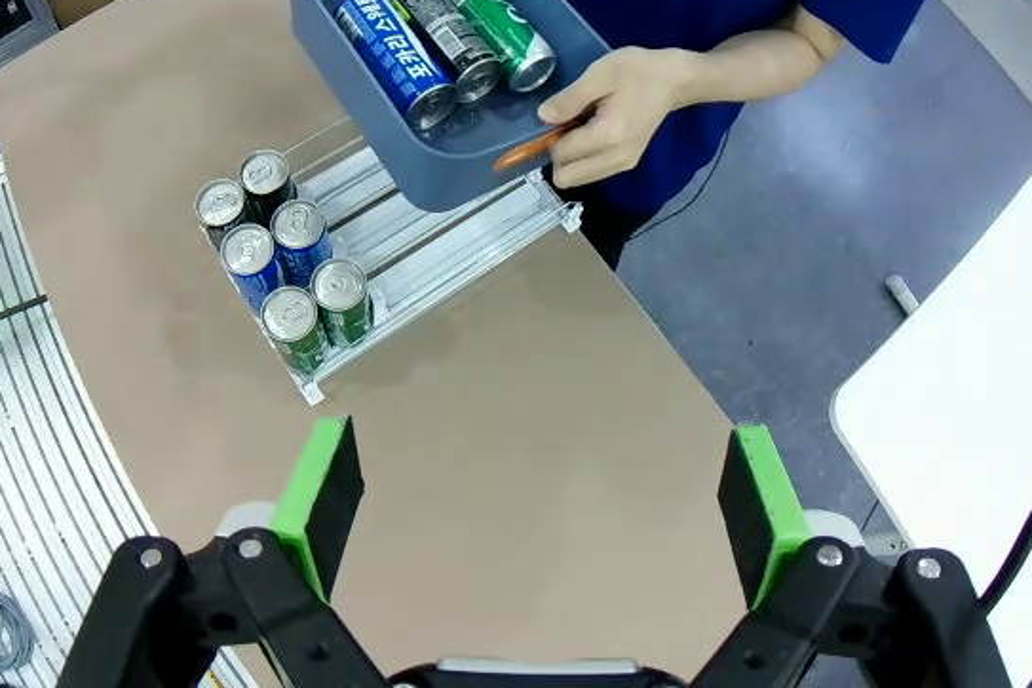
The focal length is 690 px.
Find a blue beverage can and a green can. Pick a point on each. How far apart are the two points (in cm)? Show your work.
Blue beverage can: pixel (299, 230), depth ≈ 62.1 cm
Green can: pixel (295, 331), depth ≈ 58.2 cm
Gap in the image plane ≈ 9.1 cm
Depth gap = 62.1 − 58.2 = 3.9 cm
Straight-line distance = √(gap in the image plane² + depth gap²) = √(9.1² + 3.9²) = 9.9 cm
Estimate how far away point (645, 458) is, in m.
0.728
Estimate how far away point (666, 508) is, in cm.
70.8
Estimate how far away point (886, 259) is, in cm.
200.1
